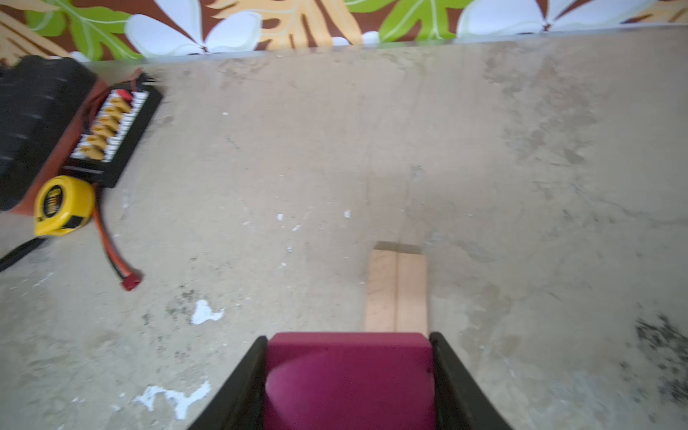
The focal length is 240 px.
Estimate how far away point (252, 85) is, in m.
0.331
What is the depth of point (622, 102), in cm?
26.1
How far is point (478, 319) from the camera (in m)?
0.204
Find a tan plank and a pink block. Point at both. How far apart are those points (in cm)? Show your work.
Tan plank: pixel (381, 308), depth ≈ 20.1 cm
Pink block: pixel (342, 381), depth ≈ 7.5 cm
Difference across the image ≈ 4.0 cm
Depth difference = 20.1 - 7.5 = 12.6 cm
Straight-line distance = sqrt(difference across the image^2 + depth difference^2) = sqrt(4.0^2 + 12.6^2) = 13.2 cm
